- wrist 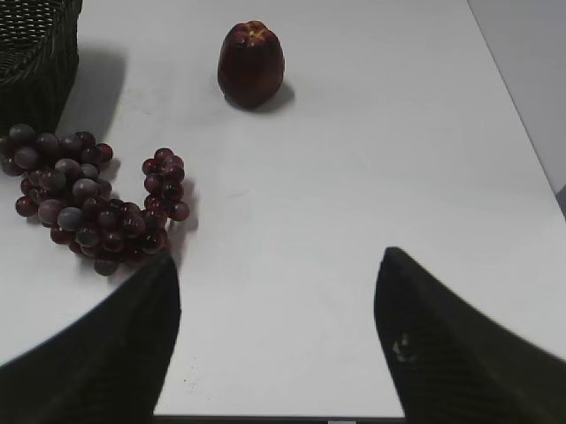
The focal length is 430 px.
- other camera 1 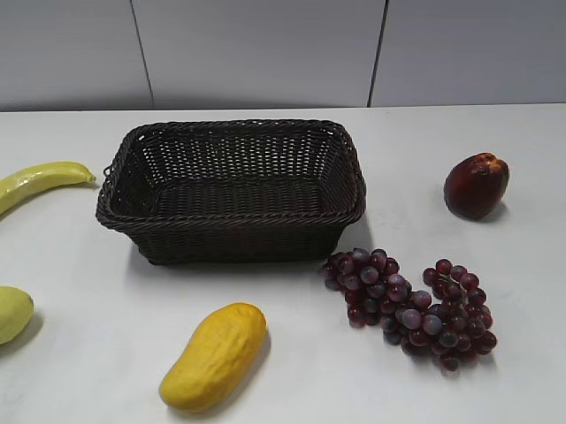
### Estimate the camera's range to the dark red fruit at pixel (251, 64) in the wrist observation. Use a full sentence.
The estimated depth of the dark red fruit at pixel (251, 64) in the wrist observation from the camera is 47.0 centimetres.

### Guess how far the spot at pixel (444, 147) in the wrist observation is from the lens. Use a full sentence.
The spot at pixel (444, 147) in the wrist observation is at a depth of 46.6 centimetres.

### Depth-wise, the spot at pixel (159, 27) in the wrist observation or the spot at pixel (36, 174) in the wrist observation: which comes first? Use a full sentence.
Comparing how far the spot at pixel (159, 27) in the wrist observation and the spot at pixel (36, 174) in the wrist observation are from the camera, the nearer is the spot at pixel (36, 174) in the wrist observation.

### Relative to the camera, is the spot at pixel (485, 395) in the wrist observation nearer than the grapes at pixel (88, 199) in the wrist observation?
yep

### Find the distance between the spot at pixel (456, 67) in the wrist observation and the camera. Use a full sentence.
The spot at pixel (456, 67) in the wrist observation appears at a camera distance of 55.8 centimetres.

